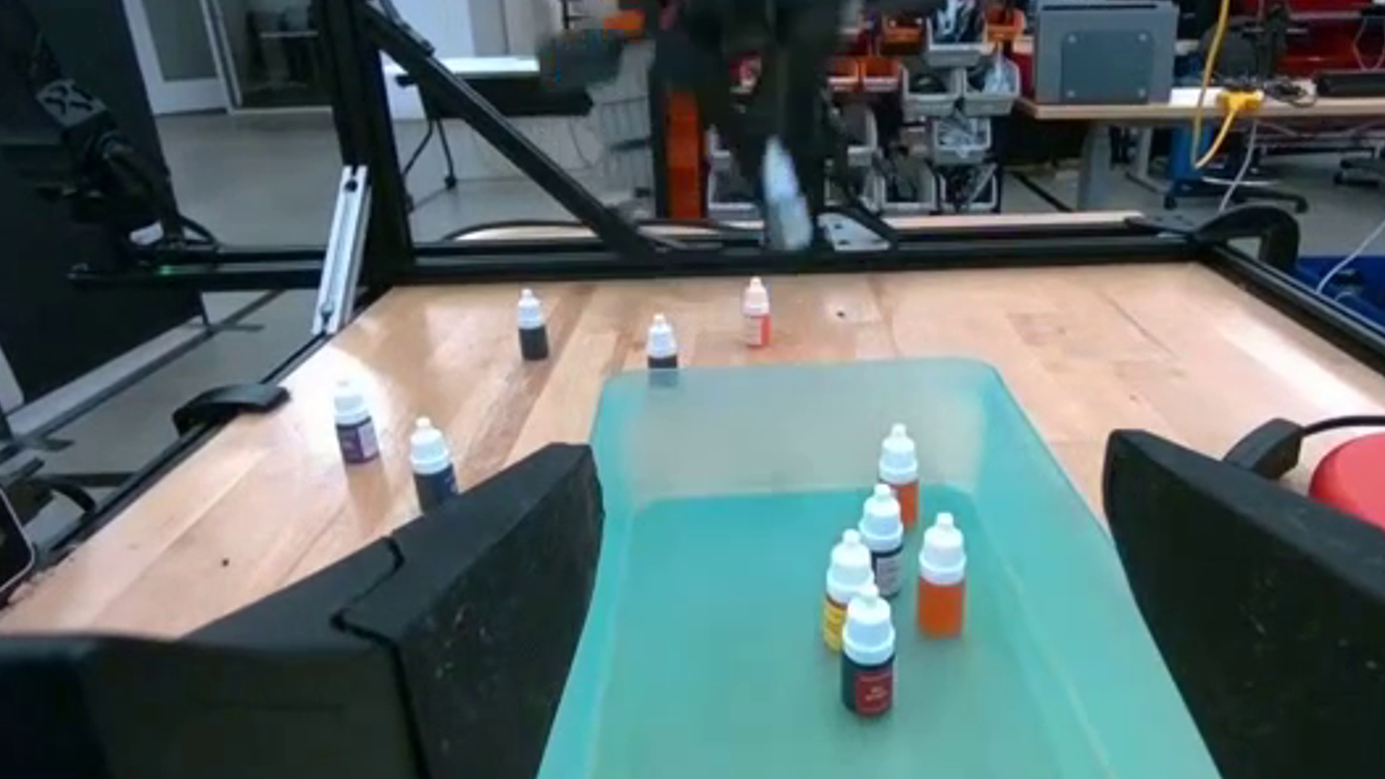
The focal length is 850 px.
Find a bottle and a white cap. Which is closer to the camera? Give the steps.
Bottle: pixel (943, 540), depth ~ 32.1 cm
White cap: pixel (430, 453), depth ~ 40.1 cm
Compare the depths: 32.1 < 40.1
Closer to the camera: bottle
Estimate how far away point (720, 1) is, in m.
0.340
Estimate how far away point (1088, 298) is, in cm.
66.0
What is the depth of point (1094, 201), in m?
2.564
